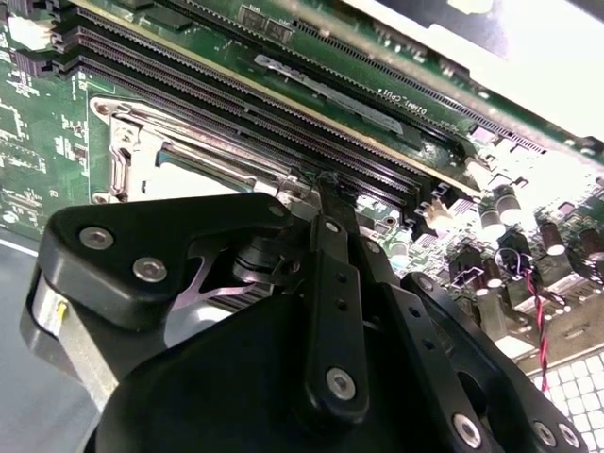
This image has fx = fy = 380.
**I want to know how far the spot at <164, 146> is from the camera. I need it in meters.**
0.148 meters.

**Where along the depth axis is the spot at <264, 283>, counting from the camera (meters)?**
0.110 meters.

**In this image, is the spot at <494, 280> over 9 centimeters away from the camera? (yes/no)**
Yes.

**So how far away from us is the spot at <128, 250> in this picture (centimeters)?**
7.4 centimeters.

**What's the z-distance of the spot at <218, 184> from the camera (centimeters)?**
15.5 centimeters.

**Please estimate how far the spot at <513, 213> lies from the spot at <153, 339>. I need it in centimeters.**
13.0 centimeters.

